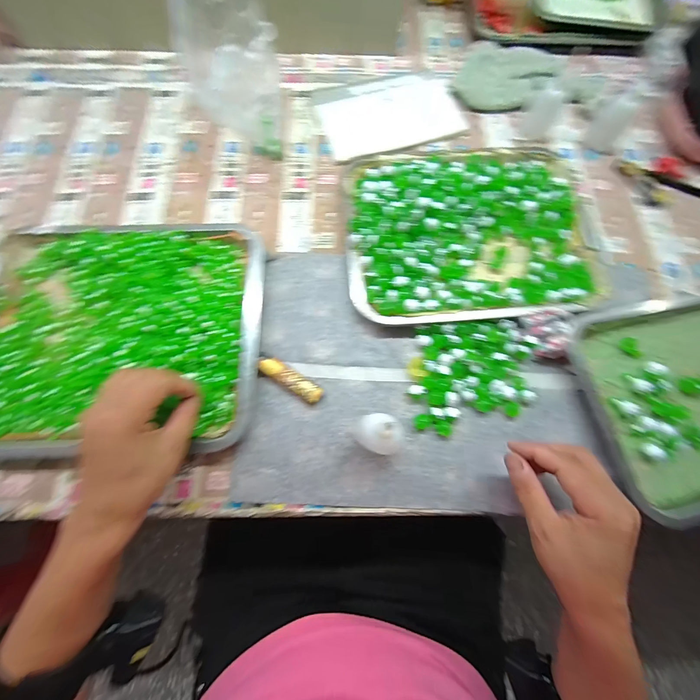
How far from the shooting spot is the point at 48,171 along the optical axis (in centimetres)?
41.4

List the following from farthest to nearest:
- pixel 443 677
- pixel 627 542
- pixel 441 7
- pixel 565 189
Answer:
pixel 441 7, pixel 565 189, pixel 443 677, pixel 627 542

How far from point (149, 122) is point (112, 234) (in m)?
0.207

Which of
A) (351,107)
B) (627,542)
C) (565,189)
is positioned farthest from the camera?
(351,107)

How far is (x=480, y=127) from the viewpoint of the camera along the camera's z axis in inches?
17.73

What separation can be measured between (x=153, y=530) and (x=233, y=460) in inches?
33.25

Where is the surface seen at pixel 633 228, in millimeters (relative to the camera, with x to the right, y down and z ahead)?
(372, -159, 403)

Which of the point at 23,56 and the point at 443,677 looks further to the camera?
the point at 23,56

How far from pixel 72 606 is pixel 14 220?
0.457m

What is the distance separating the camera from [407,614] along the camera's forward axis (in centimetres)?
43.8

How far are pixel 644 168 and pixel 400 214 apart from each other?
0.348 m

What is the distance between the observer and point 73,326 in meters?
0.345

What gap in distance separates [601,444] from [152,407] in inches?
16.26

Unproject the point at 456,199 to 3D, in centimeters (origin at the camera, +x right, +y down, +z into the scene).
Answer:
(13.1, -18.5, 37.5)

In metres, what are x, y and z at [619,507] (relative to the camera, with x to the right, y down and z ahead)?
(0.189, 0.111, 0.215)

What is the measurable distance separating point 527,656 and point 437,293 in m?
0.369

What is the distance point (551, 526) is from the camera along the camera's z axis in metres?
0.232

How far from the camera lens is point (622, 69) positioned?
0.472m

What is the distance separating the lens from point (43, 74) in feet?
1.492

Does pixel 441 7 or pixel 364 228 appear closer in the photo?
pixel 364 228

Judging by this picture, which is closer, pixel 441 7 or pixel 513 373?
pixel 513 373

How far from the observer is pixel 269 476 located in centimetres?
30.4

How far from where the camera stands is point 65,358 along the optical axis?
329mm
